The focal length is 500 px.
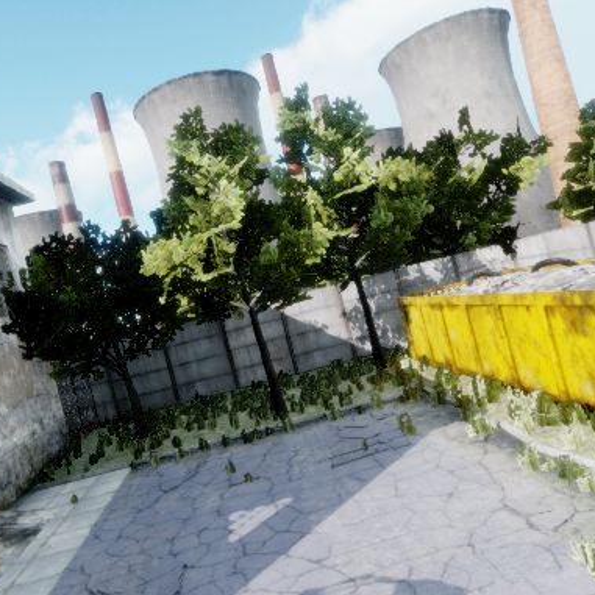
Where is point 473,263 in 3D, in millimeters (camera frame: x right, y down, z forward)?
(8408, -1644, 25178)

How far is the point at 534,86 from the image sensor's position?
2533 inches

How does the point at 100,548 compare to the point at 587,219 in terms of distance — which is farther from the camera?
the point at 587,219

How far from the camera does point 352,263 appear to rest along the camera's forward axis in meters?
20.4

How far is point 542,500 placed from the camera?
25.7 feet

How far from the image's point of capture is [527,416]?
10.5 metres

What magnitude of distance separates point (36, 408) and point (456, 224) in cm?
2018

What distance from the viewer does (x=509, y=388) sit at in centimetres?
1368

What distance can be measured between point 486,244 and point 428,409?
14.3m

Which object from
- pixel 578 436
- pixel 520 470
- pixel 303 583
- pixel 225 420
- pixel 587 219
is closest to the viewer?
pixel 303 583

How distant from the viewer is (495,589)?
239 inches

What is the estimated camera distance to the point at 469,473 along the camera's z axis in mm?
9274

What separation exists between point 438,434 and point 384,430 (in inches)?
60.3

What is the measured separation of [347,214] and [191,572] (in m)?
13.4

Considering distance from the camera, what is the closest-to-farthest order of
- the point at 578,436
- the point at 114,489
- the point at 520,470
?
1. the point at 520,470
2. the point at 578,436
3. the point at 114,489

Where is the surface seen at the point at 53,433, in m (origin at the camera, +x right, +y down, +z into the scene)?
(-8.80, 4.90, 17.19)

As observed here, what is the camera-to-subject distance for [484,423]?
10.8m

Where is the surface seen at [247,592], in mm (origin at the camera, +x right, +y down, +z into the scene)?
(-730, 4141, 6964)

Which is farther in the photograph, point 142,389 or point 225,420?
point 142,389

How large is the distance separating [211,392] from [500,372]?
13.8 meters

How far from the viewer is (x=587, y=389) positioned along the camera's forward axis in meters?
10.5

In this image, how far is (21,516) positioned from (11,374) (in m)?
5.05

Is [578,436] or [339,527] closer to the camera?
[339,527]
